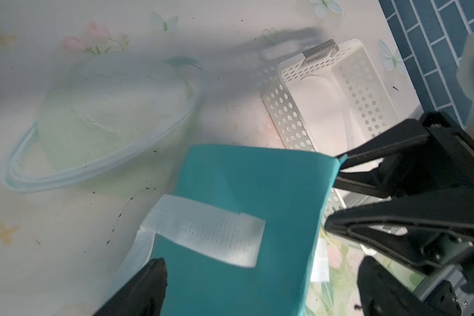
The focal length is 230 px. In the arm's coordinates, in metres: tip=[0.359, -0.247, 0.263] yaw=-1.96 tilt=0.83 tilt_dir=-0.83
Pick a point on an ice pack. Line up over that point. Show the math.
Ice pack: at (112, 116)
Going straight down, the gripper lands at: (185, 218)
Error right in the picture: about -0.105 m
Error up in the picture: about 0.126 m
Picture right, in the arm's axes = (cos(yaw), sin(yaw)) = (cos(-1.96), sin(-1.96)) = (-0.379, -0.925)
Picture up, in the arm's axes = (-sin(yaw), cos(yaw)) = (0.925, -0.379)
Move = error right * picture right + error up * picture up = -0.105 * (-0.379, -0.925) + 0.126 * (0.925, -0.379) = (0.156, 0.049) m
Goal = tip + move = (0.359, -0.247) + (0.156, 0.049) = (0.515, -0.198) m
Length of the move = sqrt(0.156^2 + 0.049^2) = 0.164 m
Lined up before the move (within 0.02 m)? 0.164 >= 0.02, so no
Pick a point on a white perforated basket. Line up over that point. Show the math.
White perforated basket: at (323, 99)
Going straight down, the gripper lands at: (185, 218)
Error right in the picture: about 0.256 m
Error up in the picture: about 0.206 m
Picture right, in the arm's axes = (cos(yaw), sin(yaw)) = (cos(-1.96), sin(-1.96)) = (-0.379, -0.925)
Picture up, in the arm's axes = (-sin(yaw), cos(yaw)) = (0.925, -0.379)
Move = error right * picture right + error up * picture up = 0.256 * (-0.379, -0.925) + 0.206 * (0.925, -0.379) = (0.094, -0.315) m
Goal = tip + move = (0.359, -0.247) + (0.094, -0.315) = (0.453, -0.562) m
Length of the move = sqrt(0.094^2 + (-0.315)^2) = 0.329 m
Lined up before the move (within 0.02 m)? 0.329 >= 0.02, so no
